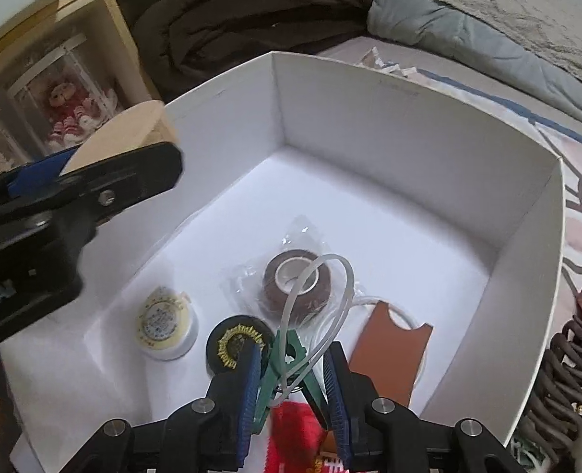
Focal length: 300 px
**How far does the camera sit from the red packet at (312, 454)? Roughly is fine. Don't use digits.**
One hundred forty-eight millimetres.

**depth from camera for the brown leather sleeve at (386, 353)
Roughly is fine. Don't use digits.**
One hundred seventy-five millimetres.

**Range to the small white round tin at (166, 324)? Roughly is fine. Don't use digits.**
Two hundred millimetres.

**Range to the spot at (79, 339)? Roughly is fine. Don't use digits.**
Two hundred nine millimetres.

**Could you estimate how far the spot at (198, 215) is from the camera? Roughly is fine. Don't use digits.**
Two hundred eighty-five millimetres.

**Need depth of the spot at (532, 202) from the camera. Roughly is fine. Don't use digits.**
One hundred seventy millimetres.

